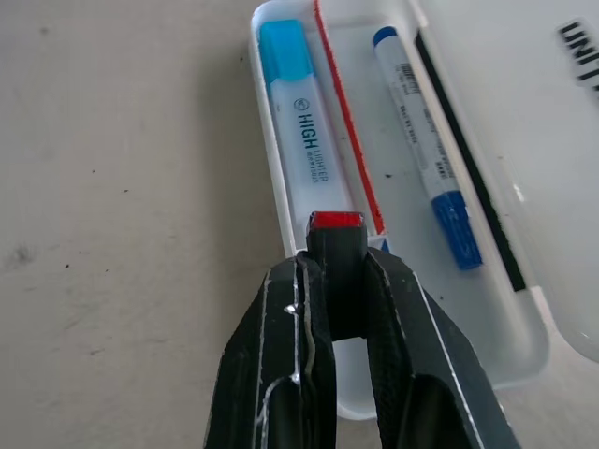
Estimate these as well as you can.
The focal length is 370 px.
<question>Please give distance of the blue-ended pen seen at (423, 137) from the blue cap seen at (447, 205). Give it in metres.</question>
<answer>0.038 meters</answer>
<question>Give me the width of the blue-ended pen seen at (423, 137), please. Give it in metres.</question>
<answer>0.013 meters</answer>
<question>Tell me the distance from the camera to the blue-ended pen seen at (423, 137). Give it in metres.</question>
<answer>0.176 meters</answer>
